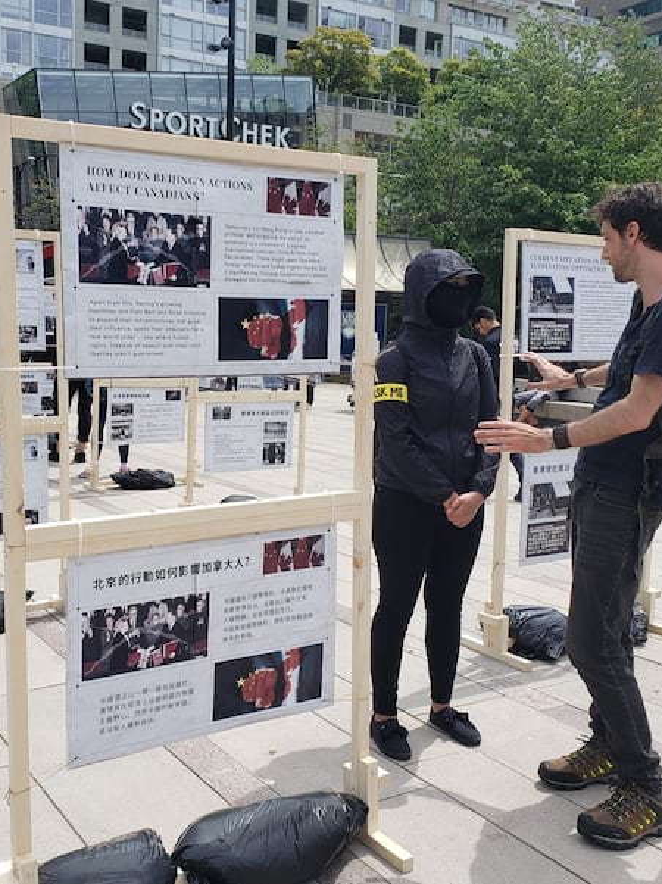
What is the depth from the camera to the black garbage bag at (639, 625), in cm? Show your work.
Opposite edges: (639, 603), (637, 647)
True span across the line of sight ≈ 23.7 cm
Span in the image = √((639 - 637)² + (647 - 603)²) = 44 px
Focal length ≈ 930 px
Depth = focal length · true span / span in the image = 930 · 23.7 / 44 = 500.9 cm
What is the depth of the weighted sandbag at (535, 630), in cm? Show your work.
Opposite edges: (508, 634), (566, 634)
True span across the line of sight ≈ 30.1 cm
Span in the image = 566 - 508 = 58 px
Depth = focal length · true span / span in the image = 930 · 30.1 / 58 = 482.6 cm
